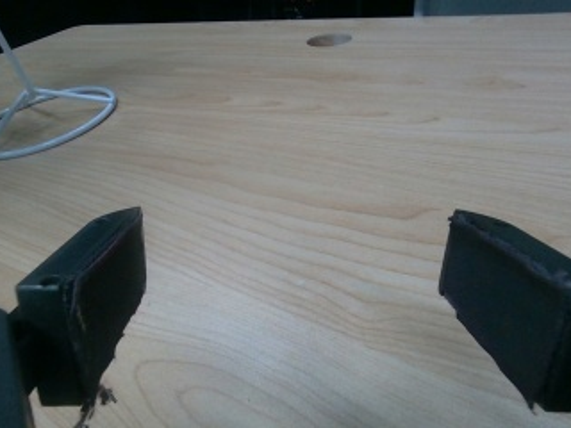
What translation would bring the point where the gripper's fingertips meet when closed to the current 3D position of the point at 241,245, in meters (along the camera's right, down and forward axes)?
(-0.021, 0.007, 0.076)

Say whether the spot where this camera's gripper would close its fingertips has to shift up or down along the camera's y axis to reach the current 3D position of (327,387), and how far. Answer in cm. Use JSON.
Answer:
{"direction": "down", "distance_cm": 5.0}

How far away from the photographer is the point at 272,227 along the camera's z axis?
0.646 feet

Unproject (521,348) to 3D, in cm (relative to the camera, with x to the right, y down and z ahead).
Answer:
(4.5, 2.6, 7.7)

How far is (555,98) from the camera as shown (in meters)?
0.270

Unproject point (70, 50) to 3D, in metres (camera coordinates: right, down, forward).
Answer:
(-0.324, -0.246, 0.555)

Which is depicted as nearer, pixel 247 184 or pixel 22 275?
pixel 22 275

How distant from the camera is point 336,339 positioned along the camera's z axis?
0.474ft

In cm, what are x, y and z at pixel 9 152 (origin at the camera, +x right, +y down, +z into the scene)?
(-22.3, -5.0, 29.3)

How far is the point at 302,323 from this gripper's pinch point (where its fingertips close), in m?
0.052

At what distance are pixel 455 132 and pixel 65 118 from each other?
12.95 inches

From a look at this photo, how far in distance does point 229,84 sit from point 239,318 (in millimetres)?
264

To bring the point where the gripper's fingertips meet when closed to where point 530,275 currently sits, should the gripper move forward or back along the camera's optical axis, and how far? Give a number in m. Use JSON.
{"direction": "back", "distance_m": 0.038}

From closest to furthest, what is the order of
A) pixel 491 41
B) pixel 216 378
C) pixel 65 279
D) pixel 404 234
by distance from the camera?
1. pixel 65 279
2. pixel 216 378
3. pixel 404 234
4. pixel 491 41

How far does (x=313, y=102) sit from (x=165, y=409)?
0.245 m

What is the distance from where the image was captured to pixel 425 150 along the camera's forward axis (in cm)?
23.8

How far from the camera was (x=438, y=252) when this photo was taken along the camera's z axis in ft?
0.571

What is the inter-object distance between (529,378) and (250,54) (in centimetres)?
41.8

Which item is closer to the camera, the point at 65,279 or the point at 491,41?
the point at 65,279

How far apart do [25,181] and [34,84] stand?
25.2 cm

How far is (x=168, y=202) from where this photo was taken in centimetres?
22.4

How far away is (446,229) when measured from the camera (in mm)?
185

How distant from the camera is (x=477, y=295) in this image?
89 mm

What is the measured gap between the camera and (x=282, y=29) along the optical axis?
0.491m

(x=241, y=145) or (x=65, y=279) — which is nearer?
(x=65, y=279)

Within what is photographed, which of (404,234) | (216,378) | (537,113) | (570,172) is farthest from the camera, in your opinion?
(537,113)

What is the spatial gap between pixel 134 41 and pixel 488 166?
51.1cm
